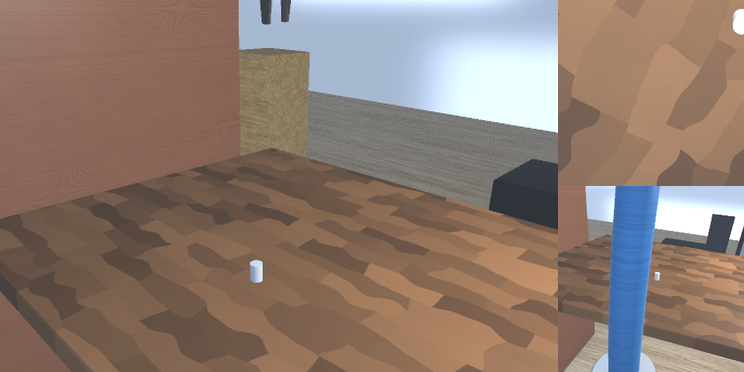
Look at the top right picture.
Input: How far away from the viewer does point (x=732, y=144) sit?
Output: Point (x=732, y=144) sits about 47.2 centimeters away.
Input: Tell me the distance between the camera and the cap at (x=741, y=21).
Output: About 39.4 centimeters.
Input: Point (x=619, y=90) and the cap at (x=741, y=21): distance?
Output: Somewhere around 13.5 centimeters.
Input: depth of point (x=579, y=91)
Output: Somewhere near 47.0 centimeters.
Input: Tell me the distance between the camera and point (x=697, y=80).
Output: It's about 44.7 centimeters away.
